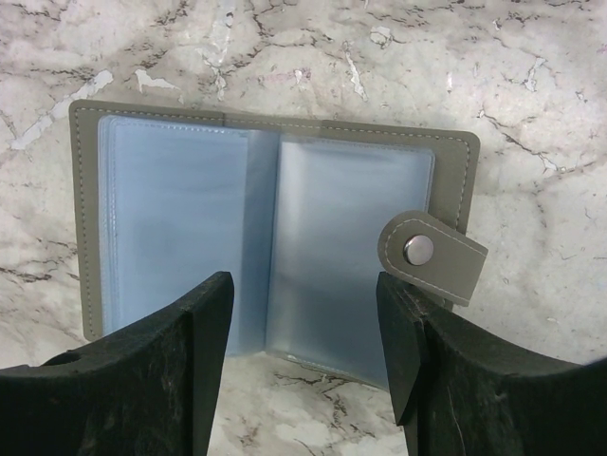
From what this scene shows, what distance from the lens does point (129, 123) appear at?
15.2cm

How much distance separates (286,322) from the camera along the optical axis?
16.7 centimetres

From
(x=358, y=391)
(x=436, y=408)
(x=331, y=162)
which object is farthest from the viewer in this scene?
(x=358, y=391)

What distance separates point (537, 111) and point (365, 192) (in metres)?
0.07

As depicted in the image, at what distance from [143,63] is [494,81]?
0.14 meters

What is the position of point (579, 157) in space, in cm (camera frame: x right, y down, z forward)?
(10.5, -2.7, 14.9)

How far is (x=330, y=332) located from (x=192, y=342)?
74mm

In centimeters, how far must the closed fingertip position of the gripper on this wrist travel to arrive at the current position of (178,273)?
5.0

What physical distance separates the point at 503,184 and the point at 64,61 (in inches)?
7.62

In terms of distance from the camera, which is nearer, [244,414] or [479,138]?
[479,138]

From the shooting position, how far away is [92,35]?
0.591 ft

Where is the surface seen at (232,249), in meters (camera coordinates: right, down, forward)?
(-0.026, 0.008, 0.154)

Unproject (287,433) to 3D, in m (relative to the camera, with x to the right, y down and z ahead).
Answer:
(-0.007, 0.101, 0.201)

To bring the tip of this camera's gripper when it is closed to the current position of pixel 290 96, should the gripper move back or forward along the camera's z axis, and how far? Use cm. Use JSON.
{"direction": "forward", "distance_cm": 1.8}

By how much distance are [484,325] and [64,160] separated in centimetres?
20.2

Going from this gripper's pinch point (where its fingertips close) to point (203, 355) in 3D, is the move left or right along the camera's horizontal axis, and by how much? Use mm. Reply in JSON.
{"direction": "left", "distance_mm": 28}

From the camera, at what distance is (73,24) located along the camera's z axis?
181mm

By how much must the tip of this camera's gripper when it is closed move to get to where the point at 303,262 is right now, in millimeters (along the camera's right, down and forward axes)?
(-1, -6, 9)

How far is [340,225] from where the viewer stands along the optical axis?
0.15 metres

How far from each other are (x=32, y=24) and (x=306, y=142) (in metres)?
0.14

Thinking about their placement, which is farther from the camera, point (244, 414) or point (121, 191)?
point (244, 414)

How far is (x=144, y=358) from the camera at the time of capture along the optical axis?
0.250 feet

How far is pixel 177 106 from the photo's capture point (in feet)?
0.58

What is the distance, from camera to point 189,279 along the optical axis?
0.16 m

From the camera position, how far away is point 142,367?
2.92 inches

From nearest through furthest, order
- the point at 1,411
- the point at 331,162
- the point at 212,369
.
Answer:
the point at 1,411
the point at 212,369
the point at 331,162

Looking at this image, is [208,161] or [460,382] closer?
[460,382]
